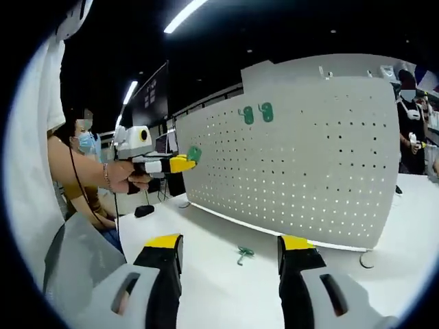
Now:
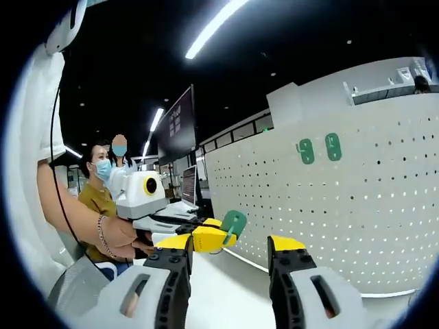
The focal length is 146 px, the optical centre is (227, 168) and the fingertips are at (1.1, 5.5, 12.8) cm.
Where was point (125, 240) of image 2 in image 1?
[124, 174]
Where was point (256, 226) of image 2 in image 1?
[221, 184]
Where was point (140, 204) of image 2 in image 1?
[137, 147]
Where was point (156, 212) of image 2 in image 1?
[146, 154]
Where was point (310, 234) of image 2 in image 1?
[272, 191]
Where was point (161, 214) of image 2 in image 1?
[149, 154]
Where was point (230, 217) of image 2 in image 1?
[191, 150]
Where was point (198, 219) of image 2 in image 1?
[173, 155]
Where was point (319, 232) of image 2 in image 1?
[279, 189]
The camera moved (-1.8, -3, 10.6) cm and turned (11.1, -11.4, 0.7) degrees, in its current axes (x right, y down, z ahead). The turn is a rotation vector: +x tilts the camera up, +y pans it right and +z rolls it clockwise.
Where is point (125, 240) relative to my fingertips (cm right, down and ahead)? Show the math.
In image 1: (124, 174)
Lens distortion: too large to triangulate
Estimated depth ≈ 15.2 cm
Right of the camera ≈ -14.7 cm
Down from the camera ≈ 10.4 cm
Offset = (right, down, depth) - fingertips = (-14.7, 10.4, 15.2) - (1.1, 5.5, 12.8) = (-15.8, 4.9, 2.4) cm
Is that point where the fingertips would close? no
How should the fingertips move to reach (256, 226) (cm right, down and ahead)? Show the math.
In image 1: (221, 184)
Lens distortion: too large to triangulate
Estimated depth ≈ 35.2 cm
Right of the camera ≈ 7.5 cm
Down from the camera ≈ 15.2 cm
Offset = (right, down, depth) - fingertips = (7.5, 15.2, 35.2) - (1.1, 5.5, 12.8) = (6.4, 9.7, 22.4) cm
Is that point where the fingertips would close? no
